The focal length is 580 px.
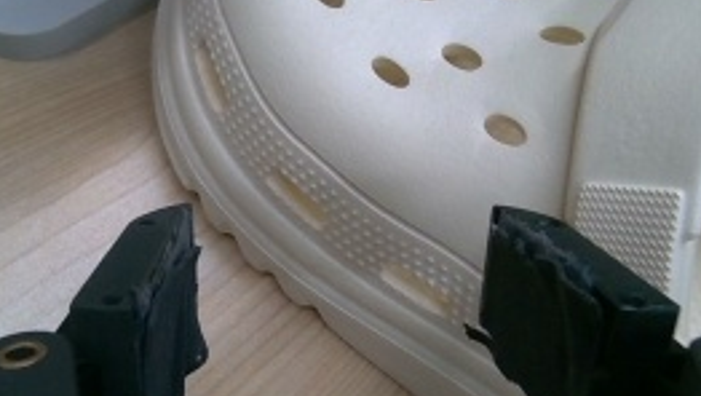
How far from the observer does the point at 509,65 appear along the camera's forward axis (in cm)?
13.3

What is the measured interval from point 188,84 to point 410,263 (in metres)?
0.073

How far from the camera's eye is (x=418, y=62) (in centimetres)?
13.4

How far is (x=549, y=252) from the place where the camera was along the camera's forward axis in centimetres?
8.6

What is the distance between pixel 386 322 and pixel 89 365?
0.093 metres

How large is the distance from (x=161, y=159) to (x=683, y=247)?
0.133 metres

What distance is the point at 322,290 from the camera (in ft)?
0.504

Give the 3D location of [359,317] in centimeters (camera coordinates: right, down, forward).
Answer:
(0.2, 3.1, 15.3)

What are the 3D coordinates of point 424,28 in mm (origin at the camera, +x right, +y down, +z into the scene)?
(16, -38, 137)

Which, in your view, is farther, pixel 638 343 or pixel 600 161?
pixel 600 161

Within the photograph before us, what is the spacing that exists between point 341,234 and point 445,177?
0.029 m

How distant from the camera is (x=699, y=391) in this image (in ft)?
0.222

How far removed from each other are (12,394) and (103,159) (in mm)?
119

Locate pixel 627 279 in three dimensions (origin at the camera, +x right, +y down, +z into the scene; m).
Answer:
(0.035, 0.011, 0.078)

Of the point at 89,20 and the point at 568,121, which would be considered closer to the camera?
the point at 568,121

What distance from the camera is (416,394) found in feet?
0.551

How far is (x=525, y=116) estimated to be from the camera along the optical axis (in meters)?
0.128

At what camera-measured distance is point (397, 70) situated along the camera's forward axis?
13.5 cm

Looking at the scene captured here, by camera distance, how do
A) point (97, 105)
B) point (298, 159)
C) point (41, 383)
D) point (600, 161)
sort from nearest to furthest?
point (41, 383), point (600, 161), point (298, 159), point (97, 105)

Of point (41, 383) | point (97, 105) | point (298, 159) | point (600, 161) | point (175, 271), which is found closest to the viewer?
point (41, 383)

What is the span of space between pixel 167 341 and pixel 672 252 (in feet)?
0.289

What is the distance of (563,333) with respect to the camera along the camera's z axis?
81 mm

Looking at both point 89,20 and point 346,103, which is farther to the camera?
point 89,20
